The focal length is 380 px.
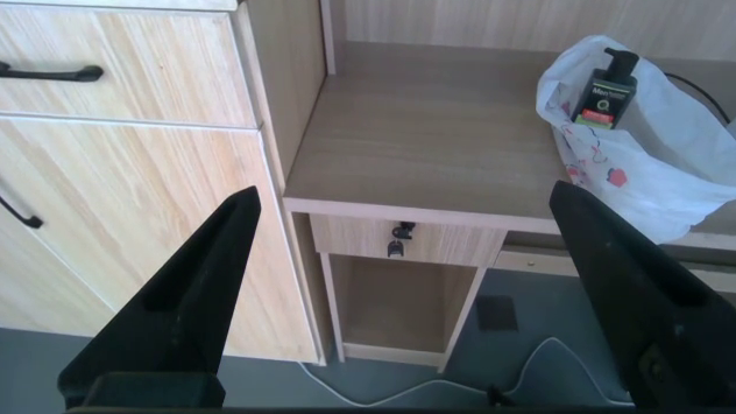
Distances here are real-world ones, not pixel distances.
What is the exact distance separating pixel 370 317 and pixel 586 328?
661 millimetres

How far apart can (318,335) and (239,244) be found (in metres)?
0.851

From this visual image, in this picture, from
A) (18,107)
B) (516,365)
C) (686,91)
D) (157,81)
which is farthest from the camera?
(516,365)

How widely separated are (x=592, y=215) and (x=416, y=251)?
0.489m

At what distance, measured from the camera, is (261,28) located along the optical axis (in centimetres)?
38.7

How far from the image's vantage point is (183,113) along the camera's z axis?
1.407 feet

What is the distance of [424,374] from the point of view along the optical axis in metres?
1.055

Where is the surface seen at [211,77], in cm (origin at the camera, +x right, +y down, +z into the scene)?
(-16.2, -13.3, 38.9)

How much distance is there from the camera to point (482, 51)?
757 mm

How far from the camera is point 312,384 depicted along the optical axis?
105.7cm

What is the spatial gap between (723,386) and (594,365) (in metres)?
1.231

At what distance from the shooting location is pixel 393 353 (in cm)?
102.0

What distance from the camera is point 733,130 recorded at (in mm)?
558

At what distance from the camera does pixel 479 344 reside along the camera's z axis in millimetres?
1097

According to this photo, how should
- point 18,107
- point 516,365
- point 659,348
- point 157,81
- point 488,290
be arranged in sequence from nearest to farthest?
point 659,348
point 157,81
point 18,107
point 516,365
point 488,290

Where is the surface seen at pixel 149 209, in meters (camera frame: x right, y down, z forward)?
(-0.340, 0.004, 0.582)

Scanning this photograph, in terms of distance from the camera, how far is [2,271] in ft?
2.798

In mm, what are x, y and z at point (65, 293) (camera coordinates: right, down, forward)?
(-742, 212, 910)

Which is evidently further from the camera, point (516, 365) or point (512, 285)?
point (512, 285)

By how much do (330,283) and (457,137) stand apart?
0.368 meters

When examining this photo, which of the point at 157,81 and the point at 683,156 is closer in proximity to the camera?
the point at 157,81

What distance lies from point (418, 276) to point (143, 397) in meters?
1.073

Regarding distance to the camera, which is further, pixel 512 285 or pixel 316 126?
pixel 512 285
